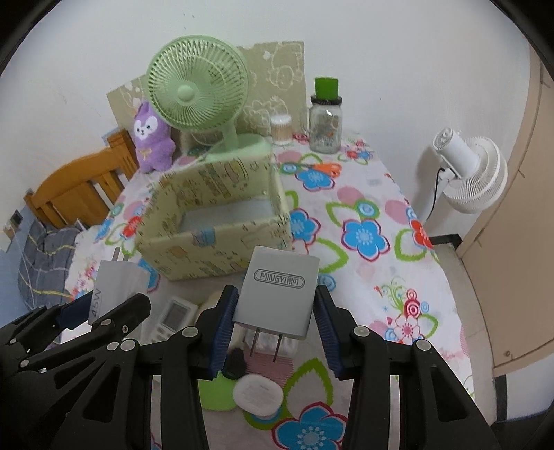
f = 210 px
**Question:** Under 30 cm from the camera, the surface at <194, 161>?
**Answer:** Nope

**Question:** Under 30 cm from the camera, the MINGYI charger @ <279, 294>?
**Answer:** Yep

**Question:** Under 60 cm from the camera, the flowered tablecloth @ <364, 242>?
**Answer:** Yep

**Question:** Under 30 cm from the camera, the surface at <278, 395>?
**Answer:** Yep

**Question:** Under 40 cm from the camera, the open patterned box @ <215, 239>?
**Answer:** Yep

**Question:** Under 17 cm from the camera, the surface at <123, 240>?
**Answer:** Nope

